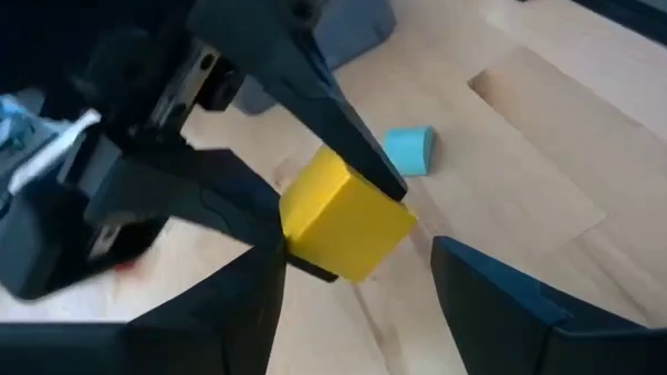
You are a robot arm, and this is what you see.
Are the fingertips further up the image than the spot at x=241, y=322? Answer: Yes.
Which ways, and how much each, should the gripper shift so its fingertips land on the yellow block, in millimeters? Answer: I'd say 6 mm left, 12 mm up and 3 mm back.
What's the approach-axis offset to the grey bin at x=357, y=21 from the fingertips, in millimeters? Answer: Looks like 245 mm.
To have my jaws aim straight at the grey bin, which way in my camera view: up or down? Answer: Up, as the camera sees it.
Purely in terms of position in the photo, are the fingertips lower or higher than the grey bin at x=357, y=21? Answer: In the photo, the fingertips appear lower than the grey bin at x=357, y=21.
